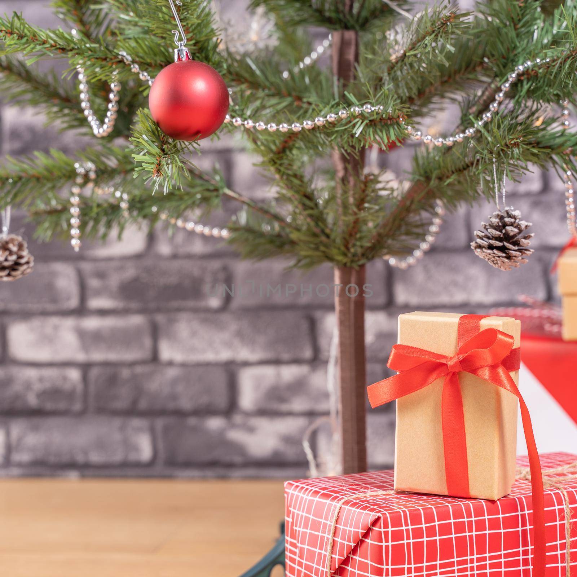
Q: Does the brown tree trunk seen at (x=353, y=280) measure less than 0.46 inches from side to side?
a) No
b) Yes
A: a
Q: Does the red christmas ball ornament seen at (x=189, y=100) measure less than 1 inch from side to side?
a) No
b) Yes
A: a
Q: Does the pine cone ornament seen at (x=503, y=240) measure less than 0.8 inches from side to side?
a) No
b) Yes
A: a
